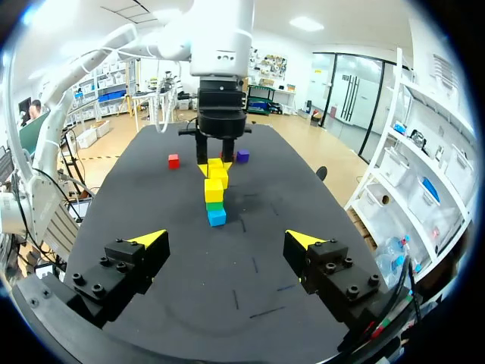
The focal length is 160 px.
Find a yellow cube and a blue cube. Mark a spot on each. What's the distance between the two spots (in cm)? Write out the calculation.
Yellow cube: pixel (213, 186), depth ≈ 27.0 cm
Blue cube: pixel (216, 216), depth ≈ 29.2 cm
Difference across the image ≈ 5.8 cm
Depth difference = 29.2 - 27.0 = 2.2 cm
Total distance = sqrt(difference across the image^2 + depth difference^2) = sqrt(5.8^2 + 2.2^2) = 6.2 cm
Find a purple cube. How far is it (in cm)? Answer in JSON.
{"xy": [243, 155], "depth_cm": 49.5}
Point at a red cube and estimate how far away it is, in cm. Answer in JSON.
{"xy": [174, 162], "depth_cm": 44.1}
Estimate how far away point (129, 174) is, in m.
0.402
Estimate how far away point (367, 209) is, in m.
1.098
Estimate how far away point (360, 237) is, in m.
0.291
